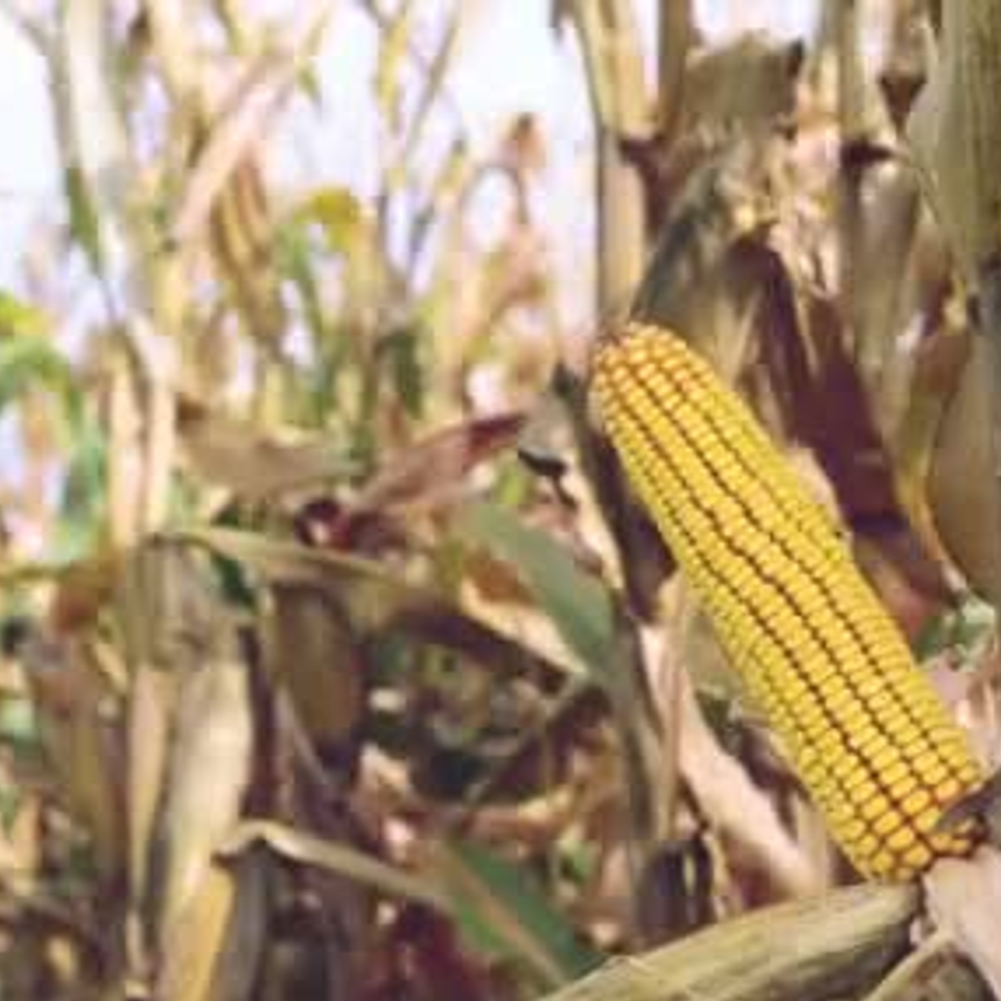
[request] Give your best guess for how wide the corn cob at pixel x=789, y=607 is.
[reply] Probably around 4.6 cm.
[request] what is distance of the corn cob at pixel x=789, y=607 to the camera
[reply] It's about 125.7 cm away.
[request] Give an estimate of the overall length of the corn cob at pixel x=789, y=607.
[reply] Around 18.5 cm long.
